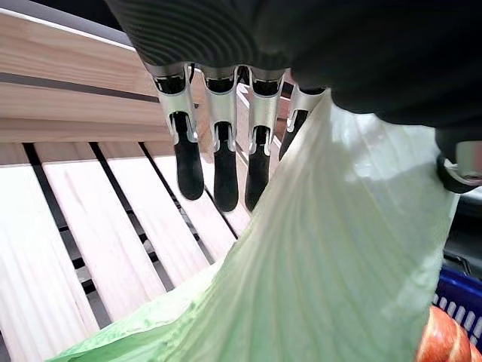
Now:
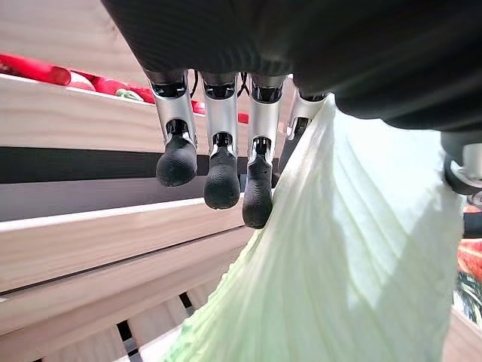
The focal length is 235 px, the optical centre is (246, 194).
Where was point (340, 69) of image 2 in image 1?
on the gripper
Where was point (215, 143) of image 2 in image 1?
moved
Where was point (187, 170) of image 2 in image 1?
moved
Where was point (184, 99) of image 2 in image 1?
on the gripper
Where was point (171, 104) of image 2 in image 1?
moved
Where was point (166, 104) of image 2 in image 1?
moved
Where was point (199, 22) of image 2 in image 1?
on the gripper
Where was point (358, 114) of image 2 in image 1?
on the gripper
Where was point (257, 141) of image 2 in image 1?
moved
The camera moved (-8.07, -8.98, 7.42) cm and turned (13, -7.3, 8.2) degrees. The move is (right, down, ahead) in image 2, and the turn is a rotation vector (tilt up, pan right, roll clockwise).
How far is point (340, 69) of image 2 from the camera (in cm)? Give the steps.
Same point in image 1: it moves with the camera, so can't triangulate
Depth ~ 6.1 cm
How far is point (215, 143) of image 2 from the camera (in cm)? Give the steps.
Same point in image 1: it moved, so can't triangulate
Depth ~ 13.3 cm
